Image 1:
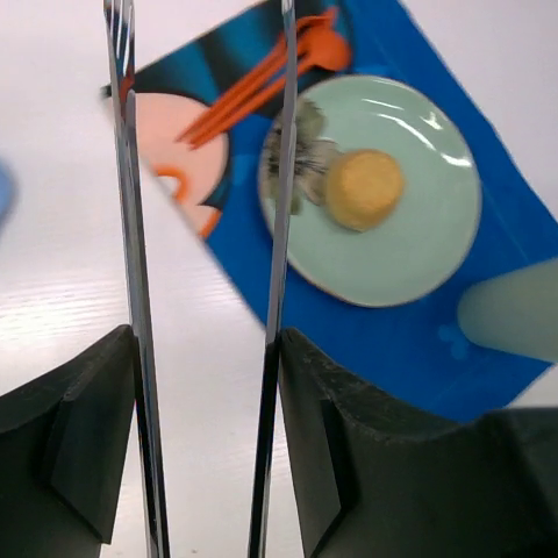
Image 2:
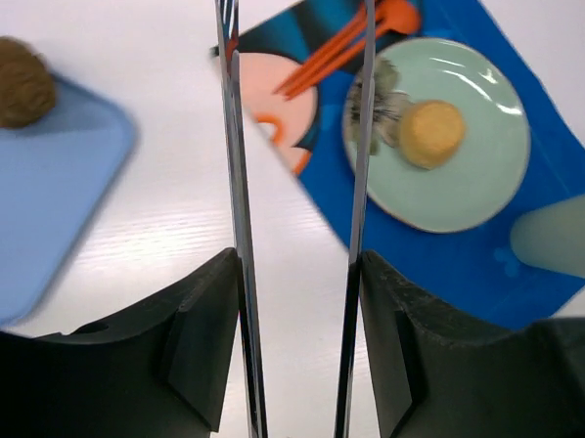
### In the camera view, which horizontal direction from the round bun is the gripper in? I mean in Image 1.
Left

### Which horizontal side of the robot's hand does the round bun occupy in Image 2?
Right

